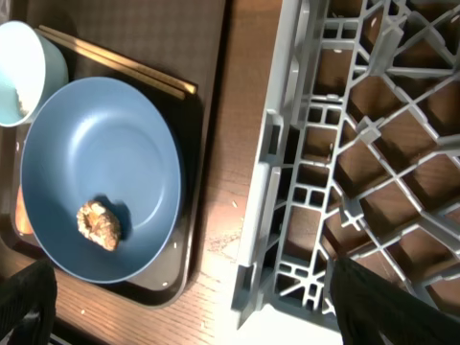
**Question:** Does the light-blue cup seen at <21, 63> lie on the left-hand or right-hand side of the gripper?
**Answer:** My answer: left.

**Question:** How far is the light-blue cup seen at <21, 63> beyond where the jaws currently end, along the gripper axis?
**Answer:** Around 0.345 m to go.

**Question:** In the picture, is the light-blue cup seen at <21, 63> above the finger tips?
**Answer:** Yes.

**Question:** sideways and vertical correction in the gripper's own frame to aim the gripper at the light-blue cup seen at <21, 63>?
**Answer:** Move 0.228 m to the left and 0.031 m up.

